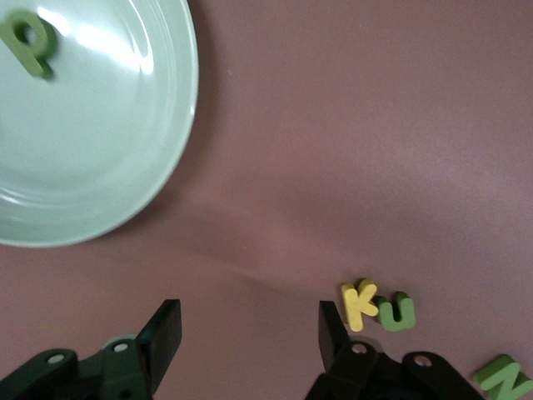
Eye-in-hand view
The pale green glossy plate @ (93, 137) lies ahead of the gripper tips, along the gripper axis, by 4 cm.
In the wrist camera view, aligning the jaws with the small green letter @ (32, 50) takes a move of 12 cm to the left and 15 cm up.
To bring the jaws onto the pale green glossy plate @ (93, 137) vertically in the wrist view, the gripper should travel 10 cm up.
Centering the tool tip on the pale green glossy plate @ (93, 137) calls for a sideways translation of 10 cm to the left.
